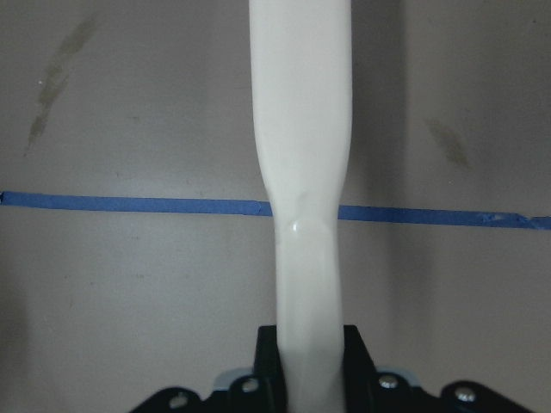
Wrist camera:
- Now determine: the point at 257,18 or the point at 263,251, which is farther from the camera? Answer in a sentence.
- Looking at the point at 257,18 and the point at 263,251, the one further back is the point at 263,251.
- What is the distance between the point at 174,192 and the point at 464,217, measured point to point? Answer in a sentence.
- The distance of the point at 174,192 from the point at 464,217 is about 0.19 m.
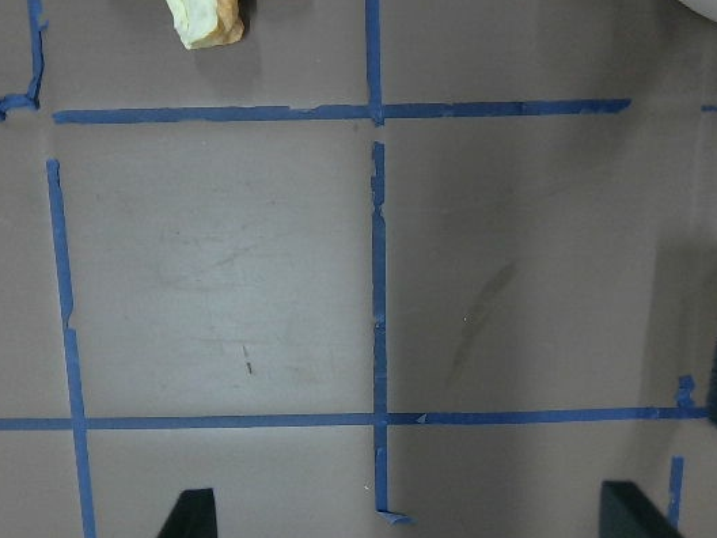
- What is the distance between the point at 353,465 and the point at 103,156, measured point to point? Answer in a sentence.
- The distance of the point at 353,465 from the point at 103,156 is about 0.31 m.
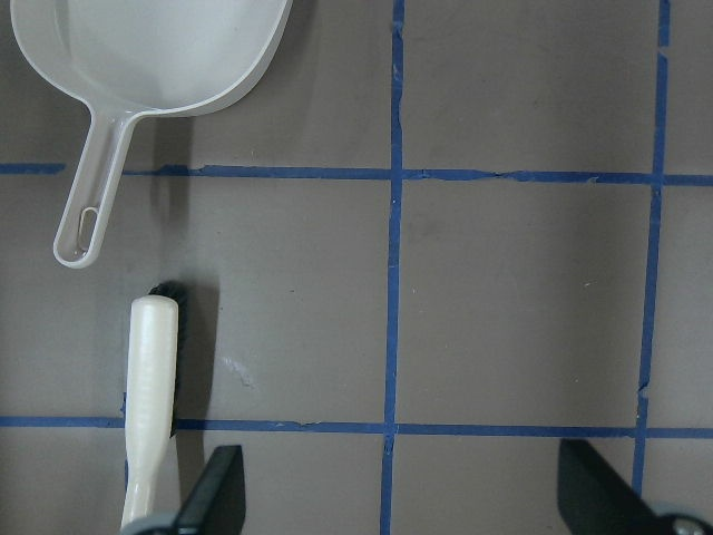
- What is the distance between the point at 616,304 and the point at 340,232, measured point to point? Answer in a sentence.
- The distance of the point at 616,304 from the point at 340,232 is about 0.26 m.
